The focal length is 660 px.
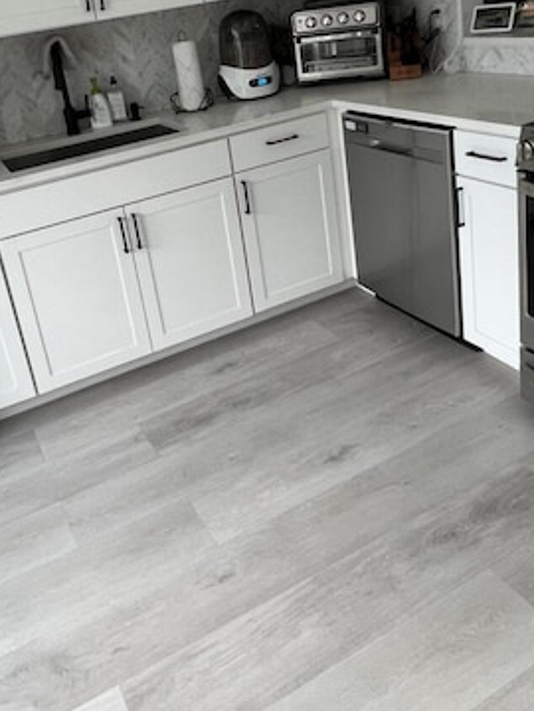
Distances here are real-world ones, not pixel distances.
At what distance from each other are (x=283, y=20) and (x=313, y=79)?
0.49 m

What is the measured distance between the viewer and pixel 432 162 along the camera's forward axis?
2.30 m

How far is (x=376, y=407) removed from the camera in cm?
245

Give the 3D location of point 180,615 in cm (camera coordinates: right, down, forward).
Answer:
(-23, 61, 186)

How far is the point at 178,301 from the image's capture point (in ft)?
8.89

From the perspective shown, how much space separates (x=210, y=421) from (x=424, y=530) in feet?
2.77

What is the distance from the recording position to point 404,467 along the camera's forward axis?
220cm

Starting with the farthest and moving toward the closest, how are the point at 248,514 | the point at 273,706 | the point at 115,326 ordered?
1. the point at 115,326
2. the point at 248,514
3. the point at 273,706

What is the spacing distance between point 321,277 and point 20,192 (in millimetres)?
1383

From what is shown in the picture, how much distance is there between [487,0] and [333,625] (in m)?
2.60

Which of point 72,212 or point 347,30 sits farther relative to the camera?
point 347,30

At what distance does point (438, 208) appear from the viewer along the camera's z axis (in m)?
2.38

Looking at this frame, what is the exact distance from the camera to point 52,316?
2480mm

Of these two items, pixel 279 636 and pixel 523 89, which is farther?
pixel 523 89

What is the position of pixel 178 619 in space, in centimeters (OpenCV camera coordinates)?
(-23, 62, 186)

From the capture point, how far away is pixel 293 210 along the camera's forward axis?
280 centimetres

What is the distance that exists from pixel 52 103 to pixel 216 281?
111cm

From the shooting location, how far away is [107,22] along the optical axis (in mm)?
2714

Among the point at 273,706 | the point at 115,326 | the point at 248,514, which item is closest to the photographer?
the point at 273,706

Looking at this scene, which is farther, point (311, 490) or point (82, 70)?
point (82, 70)

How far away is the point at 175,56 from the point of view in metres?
2.73

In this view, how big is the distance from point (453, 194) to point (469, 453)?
85cm

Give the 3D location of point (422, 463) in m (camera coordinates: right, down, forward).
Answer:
(0.47, 0.29, 2.21)
